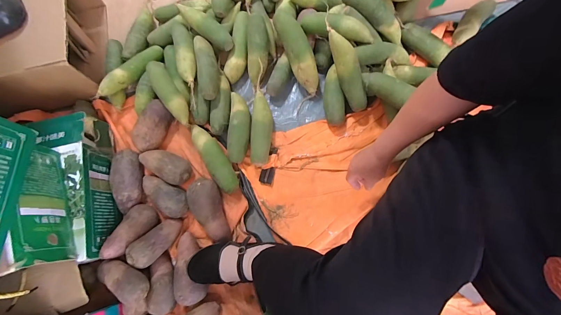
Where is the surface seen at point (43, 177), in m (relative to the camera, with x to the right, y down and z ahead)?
(-0.489, 0.041, 0.555)

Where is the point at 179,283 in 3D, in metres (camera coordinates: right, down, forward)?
(-0.228, 0.285, 0.609)

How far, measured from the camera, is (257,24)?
76.0 cm

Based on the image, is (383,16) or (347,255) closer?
(347,255)

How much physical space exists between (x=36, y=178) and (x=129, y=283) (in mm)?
283

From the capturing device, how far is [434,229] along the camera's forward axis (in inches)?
12.54

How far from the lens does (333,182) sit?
716 millimetres

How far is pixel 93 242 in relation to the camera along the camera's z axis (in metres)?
0.613

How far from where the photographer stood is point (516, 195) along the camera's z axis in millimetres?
302

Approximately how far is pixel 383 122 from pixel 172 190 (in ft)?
1.953

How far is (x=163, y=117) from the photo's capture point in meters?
0.742

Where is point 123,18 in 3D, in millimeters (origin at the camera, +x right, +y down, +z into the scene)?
(-575, -506, 981)

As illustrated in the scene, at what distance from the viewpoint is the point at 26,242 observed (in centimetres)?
47.2

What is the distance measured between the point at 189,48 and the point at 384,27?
542 millimetres

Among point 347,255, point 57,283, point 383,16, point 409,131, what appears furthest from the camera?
point 383,16

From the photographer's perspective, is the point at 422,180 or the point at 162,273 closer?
the point at 422,180

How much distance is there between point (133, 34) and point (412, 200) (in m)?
0.882

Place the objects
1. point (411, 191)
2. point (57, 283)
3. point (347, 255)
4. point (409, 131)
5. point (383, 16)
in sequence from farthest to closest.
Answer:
point (383, 16) > point (57, 283) > point (409, 131) > point (411, 191) > point (347, 255)

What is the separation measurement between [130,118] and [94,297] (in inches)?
18.91

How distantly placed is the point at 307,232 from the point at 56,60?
75.2 cm

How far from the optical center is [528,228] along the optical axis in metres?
0.283

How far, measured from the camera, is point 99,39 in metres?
0.894

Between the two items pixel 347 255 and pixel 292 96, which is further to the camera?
pixel 292 96
